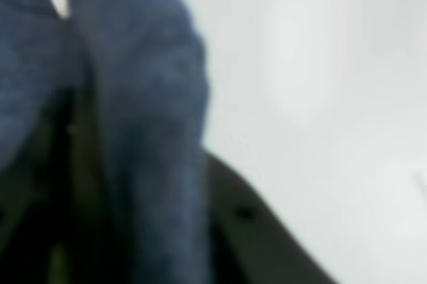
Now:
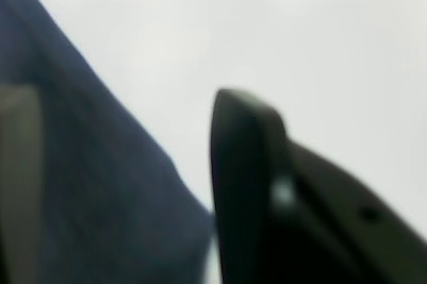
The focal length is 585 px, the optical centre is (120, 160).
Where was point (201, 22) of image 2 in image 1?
out of view
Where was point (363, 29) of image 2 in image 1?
out of view
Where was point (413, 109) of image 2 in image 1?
out of view
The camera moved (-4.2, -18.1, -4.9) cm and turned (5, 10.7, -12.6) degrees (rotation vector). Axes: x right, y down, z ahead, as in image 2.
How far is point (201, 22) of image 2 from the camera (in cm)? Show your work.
In image 1: out of view, so can't triangulate
Depth ≈ 20.1 cm
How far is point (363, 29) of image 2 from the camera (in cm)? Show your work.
In image 1: out of view, so can't triangulate
Depth ≈ 20.0 cm
